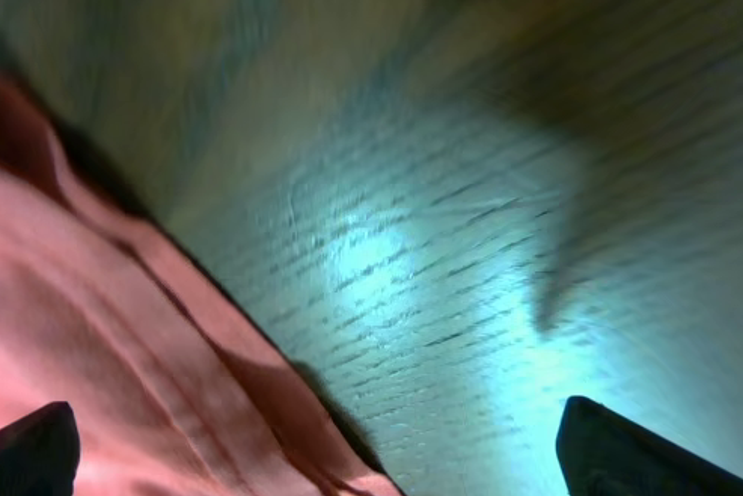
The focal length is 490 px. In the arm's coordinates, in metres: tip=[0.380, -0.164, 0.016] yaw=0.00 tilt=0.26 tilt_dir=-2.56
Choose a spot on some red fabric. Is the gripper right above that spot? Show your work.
Red fabric: pixel (21, 300)
Where the gripper would land: (337, 349)
Error right in the picture ≈ -0.085 m
Error up in the picture ≈ 0.002 m
Picture right, in the arm's axes = (cos(yaw), sin(yaw)) = (cos(0.00), sin(0.00)) = (1.000, 0.000)
Picture up, in the arm's axes = (-sin(yaw), cos(yaw)) = (0.000, 1.000)
Move = error right · picture right + error up · picture up = -0.085 · (1.000, 0.000) + 0.002 · (0.000, 1.000) = (-0.085, 0.002) m
New position = tip + move = (0.380, -0.164) + (-0.085, 0.002) = (0.295, -0.162) m
Length of the move = √((-0.085)² + 0.002²) = 0.085 m
Lined up (within 0.02 m)? 0.085 ≥ 0.02, so no
